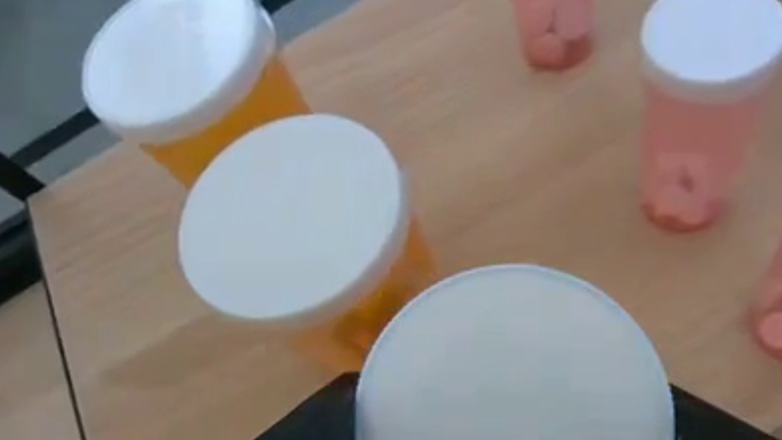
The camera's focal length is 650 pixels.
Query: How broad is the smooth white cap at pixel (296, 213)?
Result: 1.7 inches.
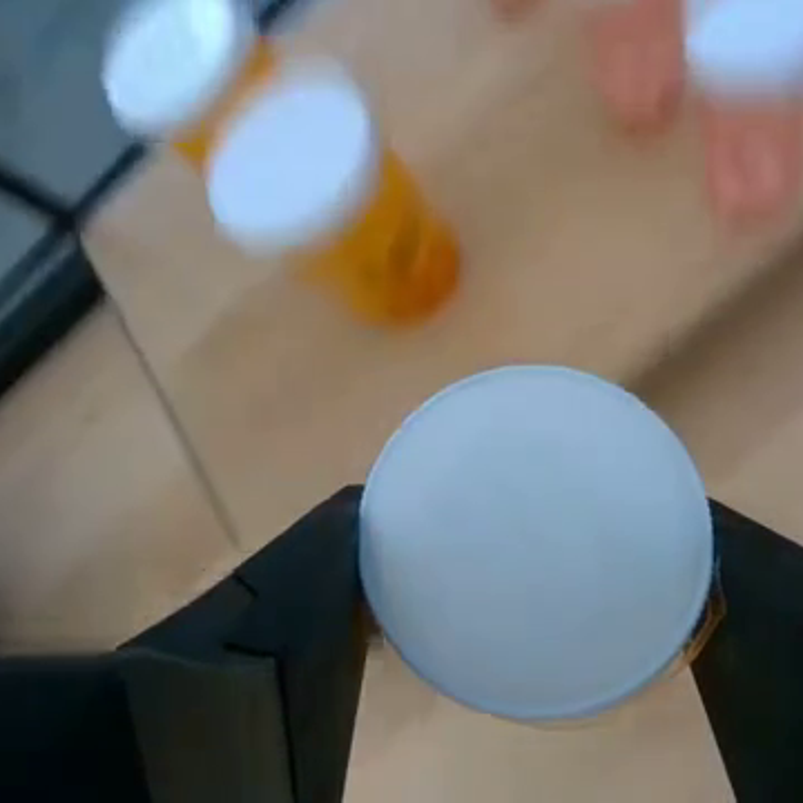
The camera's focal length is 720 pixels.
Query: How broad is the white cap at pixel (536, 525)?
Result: 1.7 inches.
